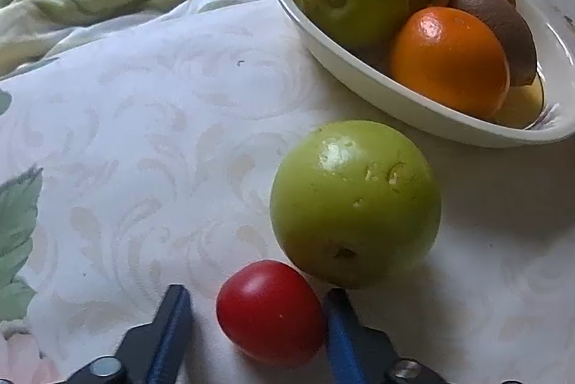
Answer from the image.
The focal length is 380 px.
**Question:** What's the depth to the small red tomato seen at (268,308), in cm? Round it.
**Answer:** 10 centimetres

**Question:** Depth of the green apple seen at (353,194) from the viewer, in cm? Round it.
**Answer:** 10 centimetres

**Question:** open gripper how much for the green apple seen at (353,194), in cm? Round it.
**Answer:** 5 centimetres

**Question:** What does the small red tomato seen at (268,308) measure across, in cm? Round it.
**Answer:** 3 centimetres

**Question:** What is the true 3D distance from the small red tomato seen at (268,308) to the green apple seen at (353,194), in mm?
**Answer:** 39 millimetres

